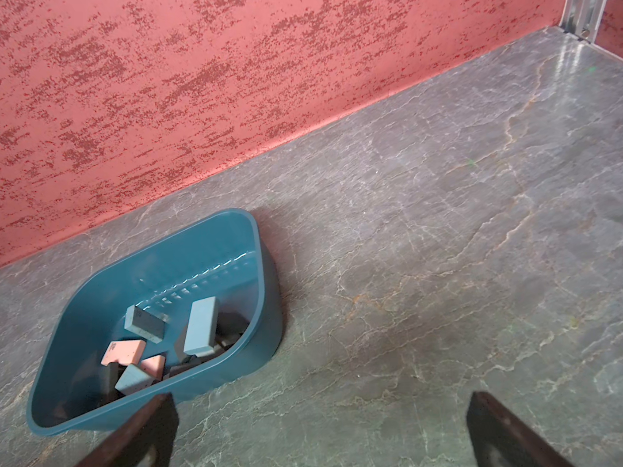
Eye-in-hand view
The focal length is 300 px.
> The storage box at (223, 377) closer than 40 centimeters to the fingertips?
Yep.
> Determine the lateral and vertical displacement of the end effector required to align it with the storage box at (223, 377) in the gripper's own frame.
Left: 8.6 centimeters / down: 12.3 centimeters.
